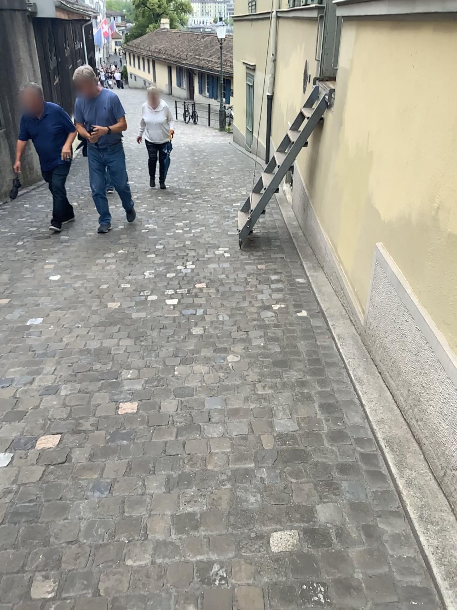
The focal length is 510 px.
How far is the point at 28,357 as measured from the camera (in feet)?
9.76

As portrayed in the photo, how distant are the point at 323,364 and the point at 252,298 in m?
1.08

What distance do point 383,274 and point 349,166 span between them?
1.16 m

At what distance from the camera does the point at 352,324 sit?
3107mm

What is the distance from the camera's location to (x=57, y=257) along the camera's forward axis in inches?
193

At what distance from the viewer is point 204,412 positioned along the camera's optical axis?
2404 mm

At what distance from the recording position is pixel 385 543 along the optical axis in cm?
166

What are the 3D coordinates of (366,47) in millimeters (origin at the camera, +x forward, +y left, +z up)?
(3043, -838, 1509)

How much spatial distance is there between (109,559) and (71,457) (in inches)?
22.8

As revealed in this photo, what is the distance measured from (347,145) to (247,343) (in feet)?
5.11

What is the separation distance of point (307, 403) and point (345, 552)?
0.89 m

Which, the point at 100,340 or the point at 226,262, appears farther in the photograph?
the point at 226,262

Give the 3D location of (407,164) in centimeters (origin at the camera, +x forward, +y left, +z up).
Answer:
(226, -80, 60)

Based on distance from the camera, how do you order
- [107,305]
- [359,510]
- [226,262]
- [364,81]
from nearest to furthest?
[359,510] → [364,81] → [107,305] → [226,262]

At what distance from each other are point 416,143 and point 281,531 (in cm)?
164

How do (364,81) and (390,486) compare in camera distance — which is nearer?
(390,486)

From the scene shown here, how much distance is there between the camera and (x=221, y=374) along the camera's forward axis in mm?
2729

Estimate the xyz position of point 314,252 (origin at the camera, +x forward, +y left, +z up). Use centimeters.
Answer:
(455, -78, 41)

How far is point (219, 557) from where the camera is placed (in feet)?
5.34

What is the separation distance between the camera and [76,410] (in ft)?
8.05

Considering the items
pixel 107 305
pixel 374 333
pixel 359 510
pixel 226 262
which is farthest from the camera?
pixel 226 262

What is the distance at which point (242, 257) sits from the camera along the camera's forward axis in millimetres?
4672

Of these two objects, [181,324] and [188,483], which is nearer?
[188,483]
